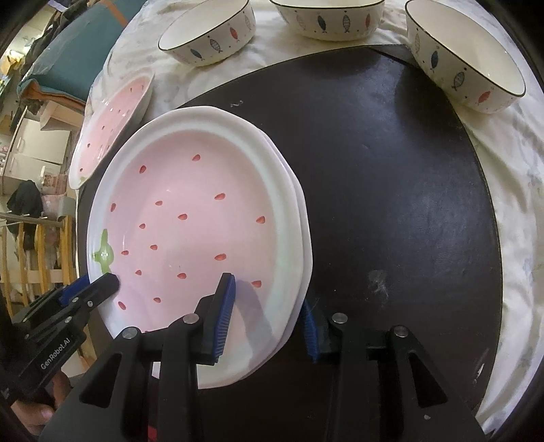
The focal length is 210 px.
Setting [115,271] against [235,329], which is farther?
[115,271]

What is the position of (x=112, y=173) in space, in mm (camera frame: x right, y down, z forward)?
(-132, -46, 144)

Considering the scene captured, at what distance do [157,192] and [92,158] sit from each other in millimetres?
213

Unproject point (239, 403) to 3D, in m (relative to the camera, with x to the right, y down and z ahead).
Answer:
(-0.020, 0.148, 0.128)

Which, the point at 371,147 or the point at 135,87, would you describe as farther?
the point at 135,87

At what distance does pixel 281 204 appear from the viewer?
96 millimetres

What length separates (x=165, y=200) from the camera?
0.149 metres

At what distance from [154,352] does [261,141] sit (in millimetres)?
108

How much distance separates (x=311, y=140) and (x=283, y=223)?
0.228 feet

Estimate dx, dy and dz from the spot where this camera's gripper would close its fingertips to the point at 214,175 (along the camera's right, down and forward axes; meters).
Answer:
(-0.033, -0.070, 0.002)

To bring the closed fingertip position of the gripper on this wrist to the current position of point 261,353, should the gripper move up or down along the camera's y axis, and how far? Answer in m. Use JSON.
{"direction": "down", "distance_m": 0.024}

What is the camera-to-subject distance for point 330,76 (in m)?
0.129

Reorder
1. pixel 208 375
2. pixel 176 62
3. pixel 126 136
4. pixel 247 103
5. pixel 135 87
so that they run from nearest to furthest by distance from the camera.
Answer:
pixel 208 375, pixel 247 103, pixel 126 136, pixel 176 62, pixel 135 87

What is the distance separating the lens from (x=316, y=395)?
110mm

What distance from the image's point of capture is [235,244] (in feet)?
0.407

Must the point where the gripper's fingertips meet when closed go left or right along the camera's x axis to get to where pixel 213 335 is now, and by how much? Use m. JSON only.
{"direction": "left", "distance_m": 0.020}

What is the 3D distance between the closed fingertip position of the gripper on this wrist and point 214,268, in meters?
0.034

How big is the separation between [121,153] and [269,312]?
6.52 inches

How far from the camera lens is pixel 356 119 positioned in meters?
0.120

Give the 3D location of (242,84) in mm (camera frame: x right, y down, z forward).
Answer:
(-19, -126, 154)

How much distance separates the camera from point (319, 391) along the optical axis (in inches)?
4.32

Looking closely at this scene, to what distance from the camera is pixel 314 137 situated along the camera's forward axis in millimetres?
129

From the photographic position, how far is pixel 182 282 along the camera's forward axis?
0.451 feet

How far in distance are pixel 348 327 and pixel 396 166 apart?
100mm

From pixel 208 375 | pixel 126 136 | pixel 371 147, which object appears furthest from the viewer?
pixel 126 136

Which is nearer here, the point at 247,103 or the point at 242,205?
the point at 242,205

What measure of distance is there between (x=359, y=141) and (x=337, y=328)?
0.365 feet
